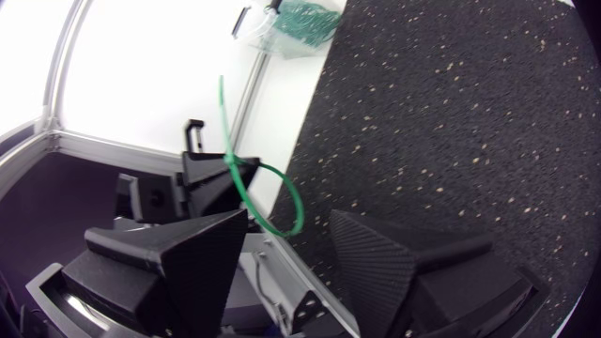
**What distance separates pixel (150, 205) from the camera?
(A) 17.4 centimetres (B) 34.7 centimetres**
A

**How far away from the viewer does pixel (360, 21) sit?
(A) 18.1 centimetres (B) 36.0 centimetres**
B

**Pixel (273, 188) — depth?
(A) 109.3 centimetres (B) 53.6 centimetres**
B

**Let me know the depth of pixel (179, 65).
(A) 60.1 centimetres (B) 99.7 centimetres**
A

